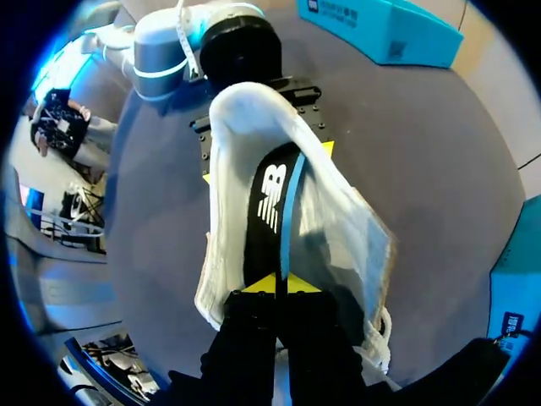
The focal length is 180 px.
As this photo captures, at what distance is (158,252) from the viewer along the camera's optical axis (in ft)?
0.655

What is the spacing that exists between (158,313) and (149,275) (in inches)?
2.35

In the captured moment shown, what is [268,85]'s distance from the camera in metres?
0.138

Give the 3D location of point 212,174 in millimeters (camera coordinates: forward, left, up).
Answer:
(107, 45, 21)

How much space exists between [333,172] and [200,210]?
0.548 ft

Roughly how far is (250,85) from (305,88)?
0.282ft

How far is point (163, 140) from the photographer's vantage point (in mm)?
243

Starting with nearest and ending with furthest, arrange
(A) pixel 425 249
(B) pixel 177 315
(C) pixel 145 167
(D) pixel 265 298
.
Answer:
(D) pixel 265 298 < (A) pixel 425 249 < (B) pixel 177 315 < (C) pixel 145 167

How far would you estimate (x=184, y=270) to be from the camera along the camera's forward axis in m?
0.188

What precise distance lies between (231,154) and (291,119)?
4.6cm

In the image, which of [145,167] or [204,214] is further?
[145,167]

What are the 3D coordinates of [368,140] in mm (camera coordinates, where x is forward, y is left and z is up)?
(185, -104, 81)

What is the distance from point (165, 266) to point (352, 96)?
1.149 feet

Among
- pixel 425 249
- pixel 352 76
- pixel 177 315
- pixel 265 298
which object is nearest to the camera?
pixel 265 298

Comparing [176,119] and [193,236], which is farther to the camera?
[176,119]

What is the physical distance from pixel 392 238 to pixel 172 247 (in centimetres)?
26.2

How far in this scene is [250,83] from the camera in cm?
7.9

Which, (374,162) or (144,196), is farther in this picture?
(144,196)

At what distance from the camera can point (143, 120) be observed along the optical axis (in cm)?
28.1

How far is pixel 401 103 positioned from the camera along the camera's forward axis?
18.9 centimetres

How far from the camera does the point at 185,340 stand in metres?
0.167

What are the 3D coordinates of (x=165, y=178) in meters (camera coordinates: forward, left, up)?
(0.223, 0.175, 0.044)

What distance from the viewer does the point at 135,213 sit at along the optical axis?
223 mm
